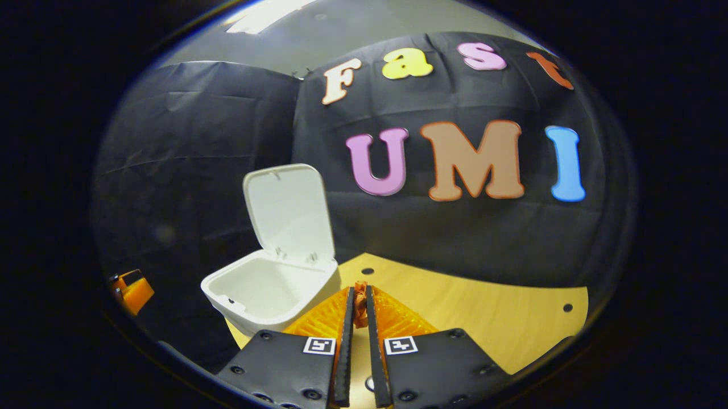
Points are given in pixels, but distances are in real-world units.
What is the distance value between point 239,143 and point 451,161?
3.446ft

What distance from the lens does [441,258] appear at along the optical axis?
688 millimetres

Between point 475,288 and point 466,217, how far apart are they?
0.29 meters

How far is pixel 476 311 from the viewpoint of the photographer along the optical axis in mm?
420

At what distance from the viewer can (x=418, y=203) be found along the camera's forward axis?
69.1 cm

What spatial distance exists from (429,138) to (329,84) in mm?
704

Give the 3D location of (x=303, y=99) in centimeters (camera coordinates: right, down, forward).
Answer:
(-35.1, -89.8, 92.3)

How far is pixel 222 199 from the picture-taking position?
2.797 ft

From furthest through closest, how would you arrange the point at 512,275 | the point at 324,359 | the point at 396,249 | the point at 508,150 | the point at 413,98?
the point at 396,249, the point at 413,98, the point at 512,275, the point at 508,150, the point at 324,359

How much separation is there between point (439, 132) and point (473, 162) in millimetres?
173

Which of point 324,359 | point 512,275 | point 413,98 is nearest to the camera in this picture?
point 324,359

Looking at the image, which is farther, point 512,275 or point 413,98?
point 413,98

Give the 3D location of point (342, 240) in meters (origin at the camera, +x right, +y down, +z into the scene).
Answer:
(-0.087, 0.102, 0.985)

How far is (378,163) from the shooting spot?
0.75 m

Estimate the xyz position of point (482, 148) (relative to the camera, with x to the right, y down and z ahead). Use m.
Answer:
(0.416, -0.285, 0.488)

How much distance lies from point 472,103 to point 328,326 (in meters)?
0.79

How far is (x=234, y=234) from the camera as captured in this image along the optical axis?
0.94 meters

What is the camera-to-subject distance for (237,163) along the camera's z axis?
0.84 metres

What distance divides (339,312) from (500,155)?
67.6 centimetres

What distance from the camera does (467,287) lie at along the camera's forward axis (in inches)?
21.71

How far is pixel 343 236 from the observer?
3.192ft

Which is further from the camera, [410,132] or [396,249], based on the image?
[396,249]

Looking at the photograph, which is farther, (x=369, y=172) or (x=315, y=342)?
(x=369, y=172)
